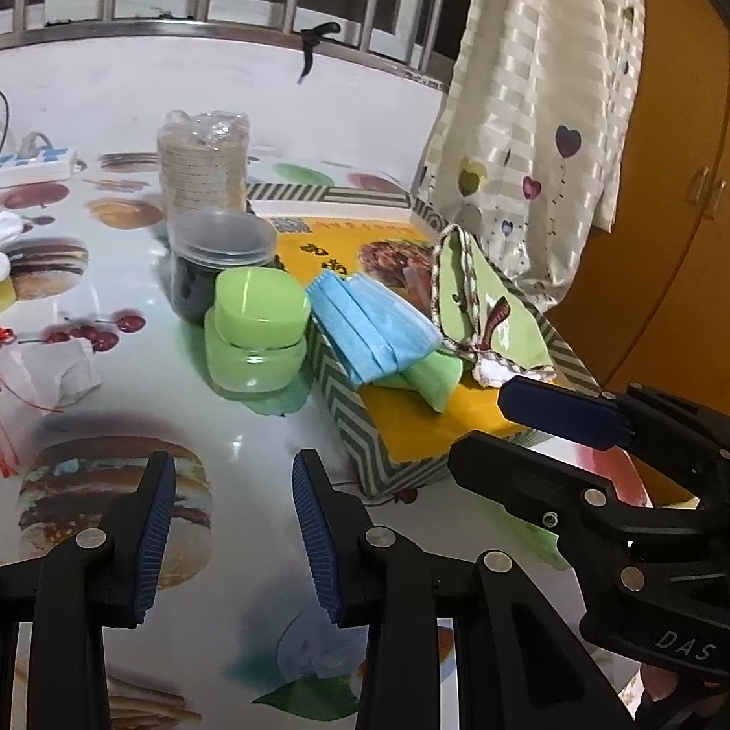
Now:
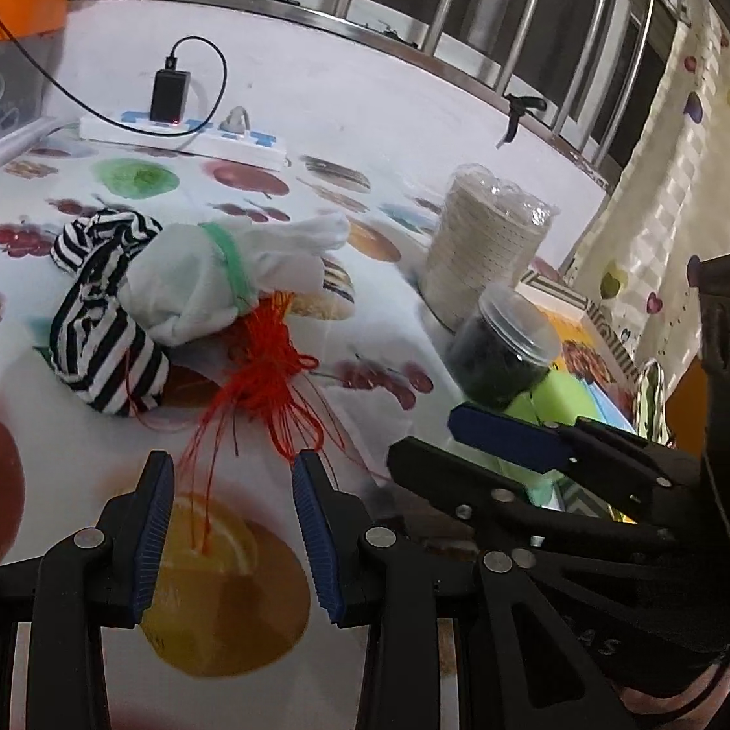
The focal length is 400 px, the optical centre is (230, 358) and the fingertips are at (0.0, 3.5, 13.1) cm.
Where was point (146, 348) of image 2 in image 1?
out of view
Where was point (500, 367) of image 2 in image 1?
[201, 285]
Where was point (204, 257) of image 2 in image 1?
out of view
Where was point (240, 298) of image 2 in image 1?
out of view
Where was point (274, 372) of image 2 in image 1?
out of view
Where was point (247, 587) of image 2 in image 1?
out of view
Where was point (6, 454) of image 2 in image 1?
out of view
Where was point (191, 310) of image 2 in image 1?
out of view
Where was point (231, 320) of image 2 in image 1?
out of view
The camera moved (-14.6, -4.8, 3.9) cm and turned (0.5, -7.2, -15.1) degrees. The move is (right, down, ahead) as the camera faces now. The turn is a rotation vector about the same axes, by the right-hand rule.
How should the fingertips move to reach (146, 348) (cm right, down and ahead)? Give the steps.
Match in image 1: out of view, so can't triangulate
Depth: about 15.6 cm
Right of the camera = (x - centre x) * depth / focal length = (146 - 230) * 15.6 / 400 = -3.3 cm
Down from the camera = (y - centre y) * depth / focal length = (348 - 358) * 15.6 / 400 = -0.4 cm
Offset = (right, down, depth) - fingertips = (-3.3, -0.4, 15.6) - (0.0, 3.5, 13.1) = (-3.3, -3.9, 2.5) cm
If I closed now, would that point be between the fingertips? no
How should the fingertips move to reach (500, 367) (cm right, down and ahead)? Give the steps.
Match in image 1: (201, 285)
Lens distortion: too large to triangulate
Depth: about 21.0 cm
Right of the camera: about 17.0 cm
Down from the camera: about 0.6 cm
Offset = (right, down, depth) - fingertips = (17.0, 0.6, 21.0) - (0.0, 3.5, 13.1) = (17.0, -2.9, 7.9) cm
If I closed now, would that point be between the fingertips? no
